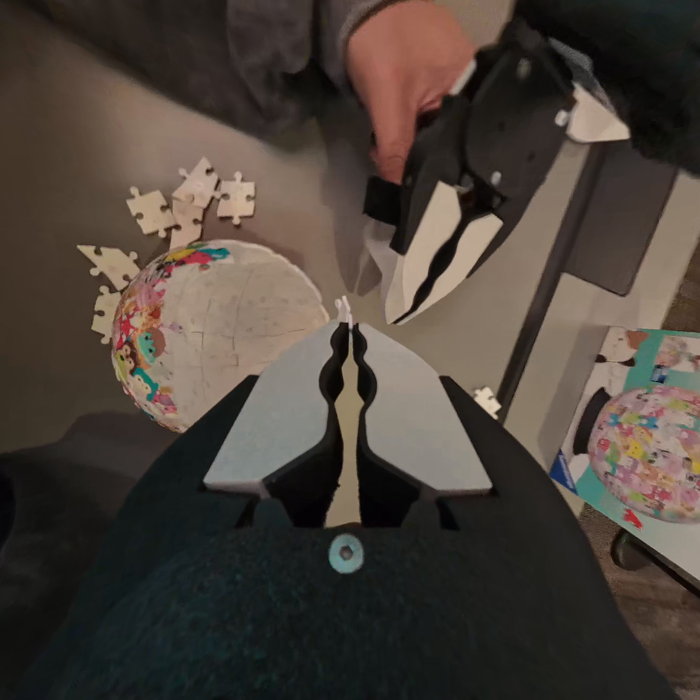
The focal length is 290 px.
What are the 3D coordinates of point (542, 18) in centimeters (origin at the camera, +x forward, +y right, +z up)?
(12.1, 7.9, 13.7)

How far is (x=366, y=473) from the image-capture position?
72 mm

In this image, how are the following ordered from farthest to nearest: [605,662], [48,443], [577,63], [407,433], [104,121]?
1. [48,443]
2. [104,121]
3. [577,63]
4. [407,433]
5. [605,662]

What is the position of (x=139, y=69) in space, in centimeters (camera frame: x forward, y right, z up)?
(21.8, -15.6, 20.8)

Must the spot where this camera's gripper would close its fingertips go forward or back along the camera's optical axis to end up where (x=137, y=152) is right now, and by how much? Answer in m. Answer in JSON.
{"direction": "forward", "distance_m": 0.083}

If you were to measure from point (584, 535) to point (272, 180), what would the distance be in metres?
0.284

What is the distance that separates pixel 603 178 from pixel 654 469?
0.290 meters

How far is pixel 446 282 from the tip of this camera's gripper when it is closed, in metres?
0.093

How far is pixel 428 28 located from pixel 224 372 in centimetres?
21.3

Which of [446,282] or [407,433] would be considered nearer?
[407,433]

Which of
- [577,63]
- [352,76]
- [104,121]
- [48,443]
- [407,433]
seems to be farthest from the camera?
[48,443]

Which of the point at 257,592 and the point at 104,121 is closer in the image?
the point at 257,592

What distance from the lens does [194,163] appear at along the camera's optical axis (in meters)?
0.234

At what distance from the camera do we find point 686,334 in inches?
10.67

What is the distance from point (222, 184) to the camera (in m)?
0.239

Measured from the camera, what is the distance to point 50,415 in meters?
0.242

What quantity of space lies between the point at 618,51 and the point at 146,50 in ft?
0.932

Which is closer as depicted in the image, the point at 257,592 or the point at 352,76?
the point at 257,592

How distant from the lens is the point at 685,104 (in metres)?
0.088

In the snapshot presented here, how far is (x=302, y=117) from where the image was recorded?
24.0cm

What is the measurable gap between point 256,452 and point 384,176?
0.591ft

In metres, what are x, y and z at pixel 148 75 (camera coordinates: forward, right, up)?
(0.219, -0.150, 0.205)

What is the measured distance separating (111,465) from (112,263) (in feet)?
0.570

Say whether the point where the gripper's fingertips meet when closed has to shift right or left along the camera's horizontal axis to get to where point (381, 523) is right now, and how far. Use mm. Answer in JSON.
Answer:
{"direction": "right", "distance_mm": 32}

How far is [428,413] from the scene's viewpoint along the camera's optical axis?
0.081 meters

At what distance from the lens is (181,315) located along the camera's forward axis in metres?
0.134

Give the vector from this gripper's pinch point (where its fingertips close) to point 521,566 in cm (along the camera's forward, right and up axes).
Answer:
(-9.2, 3.0, -4.8)
